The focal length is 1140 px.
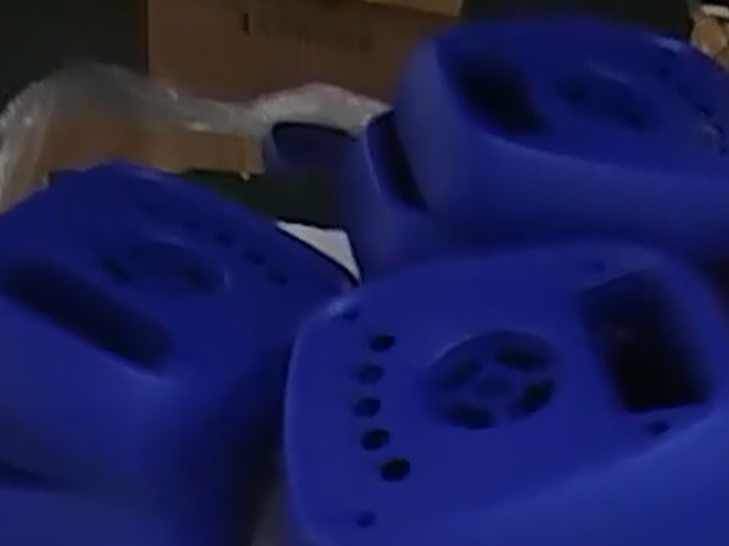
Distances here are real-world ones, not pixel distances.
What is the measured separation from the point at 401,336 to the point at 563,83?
193 millimetres

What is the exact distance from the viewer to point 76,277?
483mm

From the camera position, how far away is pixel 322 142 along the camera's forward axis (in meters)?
2.258

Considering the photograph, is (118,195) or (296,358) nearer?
(296,358)

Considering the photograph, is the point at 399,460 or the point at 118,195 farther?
the point at 118,195

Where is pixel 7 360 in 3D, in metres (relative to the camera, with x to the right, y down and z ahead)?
(-0.137, 0.034, 0.453)

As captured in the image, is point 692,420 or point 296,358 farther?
point 296,358

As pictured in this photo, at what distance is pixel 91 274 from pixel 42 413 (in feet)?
0.210

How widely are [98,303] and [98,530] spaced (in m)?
0.091

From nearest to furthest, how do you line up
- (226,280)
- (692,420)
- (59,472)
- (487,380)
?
1. (692,420)
2. (487,380)
3. (59,472)
4. (226,280)

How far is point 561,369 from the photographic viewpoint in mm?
416

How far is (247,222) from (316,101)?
1751mm

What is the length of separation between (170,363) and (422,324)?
98mm

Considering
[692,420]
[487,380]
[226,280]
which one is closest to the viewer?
[692,420]

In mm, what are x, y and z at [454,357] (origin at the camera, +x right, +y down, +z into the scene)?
(34, 32, 429)

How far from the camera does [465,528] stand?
363 mm

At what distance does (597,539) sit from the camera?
36.7cm

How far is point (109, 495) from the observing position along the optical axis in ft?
1.503

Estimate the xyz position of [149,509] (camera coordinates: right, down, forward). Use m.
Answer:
(-0.085, 0.095, 0.460)

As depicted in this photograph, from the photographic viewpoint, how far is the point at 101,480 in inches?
17.97

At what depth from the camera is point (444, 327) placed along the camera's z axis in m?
0.444

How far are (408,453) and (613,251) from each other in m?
0.127

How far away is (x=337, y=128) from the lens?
7.110ft
